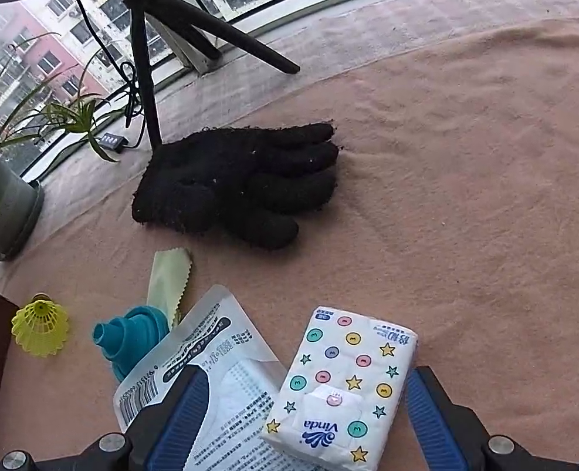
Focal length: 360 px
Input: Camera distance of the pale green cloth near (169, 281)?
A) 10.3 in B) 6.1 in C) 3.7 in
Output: A) 10.3 in
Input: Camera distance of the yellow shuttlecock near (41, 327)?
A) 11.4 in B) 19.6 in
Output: A) 11.4 in
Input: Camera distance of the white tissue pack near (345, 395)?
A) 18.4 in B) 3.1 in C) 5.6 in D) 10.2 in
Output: C) 5.6 in
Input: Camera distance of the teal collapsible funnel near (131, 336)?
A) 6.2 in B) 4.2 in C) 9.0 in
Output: C) 9.0 in
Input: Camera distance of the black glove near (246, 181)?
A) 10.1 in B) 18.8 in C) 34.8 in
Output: A) 10.1 in
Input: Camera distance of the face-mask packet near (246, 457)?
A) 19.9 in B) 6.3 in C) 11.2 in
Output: B) 6.3 in
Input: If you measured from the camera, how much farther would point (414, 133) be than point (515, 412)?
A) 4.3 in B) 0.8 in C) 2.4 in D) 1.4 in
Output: A) 4.3 in
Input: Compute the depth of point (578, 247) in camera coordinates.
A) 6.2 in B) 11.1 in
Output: A) 6.2 in
